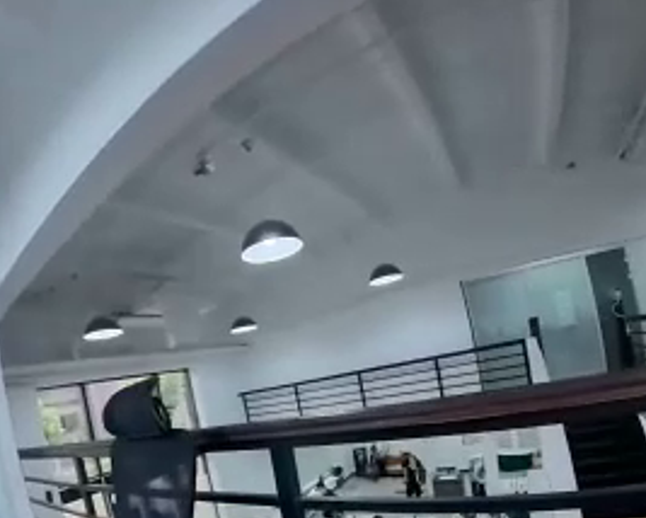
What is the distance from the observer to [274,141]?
13.583ft

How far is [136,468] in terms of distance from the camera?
85.8 cm

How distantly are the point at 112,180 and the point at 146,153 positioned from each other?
22.9 centimetres

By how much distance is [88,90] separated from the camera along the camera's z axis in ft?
5.079

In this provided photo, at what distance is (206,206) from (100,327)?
2.174 metres

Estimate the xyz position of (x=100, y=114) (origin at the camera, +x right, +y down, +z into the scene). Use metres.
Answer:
(-0.894, -0.676, 1.420)

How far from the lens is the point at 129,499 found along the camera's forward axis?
832 millimetres

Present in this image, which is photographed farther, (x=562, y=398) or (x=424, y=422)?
(x=424, y=422)

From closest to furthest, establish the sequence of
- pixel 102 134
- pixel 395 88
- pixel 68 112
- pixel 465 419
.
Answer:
pixel 465 419, pixel 102 134, pixel 68 112, pixel 395 88

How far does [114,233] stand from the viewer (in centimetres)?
451.8

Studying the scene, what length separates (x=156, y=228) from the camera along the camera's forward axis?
476.7cm

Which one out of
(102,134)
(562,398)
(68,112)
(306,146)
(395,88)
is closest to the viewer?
(562,398)

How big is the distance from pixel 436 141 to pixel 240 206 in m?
2.680

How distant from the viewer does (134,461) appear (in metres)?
0.873

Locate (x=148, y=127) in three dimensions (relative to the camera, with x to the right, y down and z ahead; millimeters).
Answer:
(-636, -544, 1348)

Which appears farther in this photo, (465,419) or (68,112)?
(68,112)

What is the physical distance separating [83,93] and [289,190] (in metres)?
3.588

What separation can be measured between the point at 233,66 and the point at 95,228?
13.016ft

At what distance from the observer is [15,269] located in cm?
183.7

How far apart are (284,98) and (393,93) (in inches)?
43.61

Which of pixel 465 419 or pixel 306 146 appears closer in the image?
pixel 465 419

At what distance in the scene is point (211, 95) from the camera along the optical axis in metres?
1.320

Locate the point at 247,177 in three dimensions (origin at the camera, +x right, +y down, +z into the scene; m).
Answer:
(-0.888, -1.019, 4.590)
